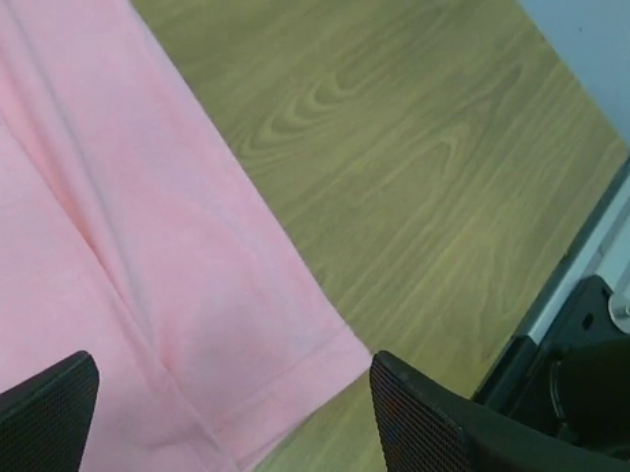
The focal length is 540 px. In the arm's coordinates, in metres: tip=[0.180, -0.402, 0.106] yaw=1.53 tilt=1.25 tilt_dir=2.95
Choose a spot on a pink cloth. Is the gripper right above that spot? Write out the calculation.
Pink cloth: pixel (33, 199)
Spot straight below the gripper: (152, 407)
Gap right in the picture ≈ -0.057 m
Gap up in the picture ≈ 0.084 m
Picture right, in the arm's axes = (cos(yaw), sin(yaw)) = (cos(1.53), sin(1.53)) = (0.041, 0.999)
Picture up, in the arm's axes = (-sin(yaw), cos(yaw)) = (-0.999, 0.041)
Move = gap right · picture right + gap up · picture up = -0.057 · (0.041, 0.999) + 0.084 · (-0.999, 0.041) = (-0.086, -0.053) m
Goal = tip + move = (0.180, -0.402) + (-0.086, -0.053) = (0.094, -0.455) m
Length of the move = √((-0.086)² + (-0.053)²) = 0.101 m
Lined up (within 0.02 m)? 0.101 ≥ 0.02, so no
